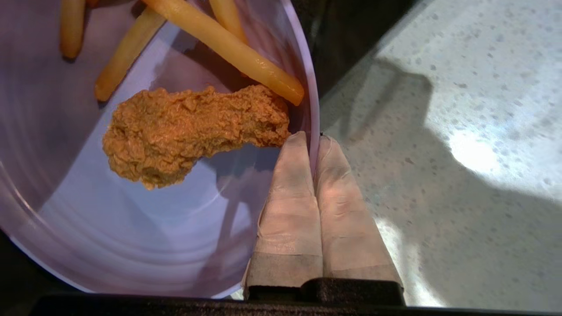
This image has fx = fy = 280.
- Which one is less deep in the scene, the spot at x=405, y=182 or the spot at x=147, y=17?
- The nearer one is the spot at x=147, y=17.
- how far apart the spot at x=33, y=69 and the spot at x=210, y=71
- They're about 9.4 centimetres apart.
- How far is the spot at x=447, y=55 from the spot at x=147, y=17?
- Somewhere around 15.6 centimetres.
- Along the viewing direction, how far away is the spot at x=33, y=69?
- Maybe 15.4 centimetres.
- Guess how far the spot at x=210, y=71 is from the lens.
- The depth is 16.4 centimetres.
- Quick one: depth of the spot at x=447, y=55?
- That's 14.8 centimetres.
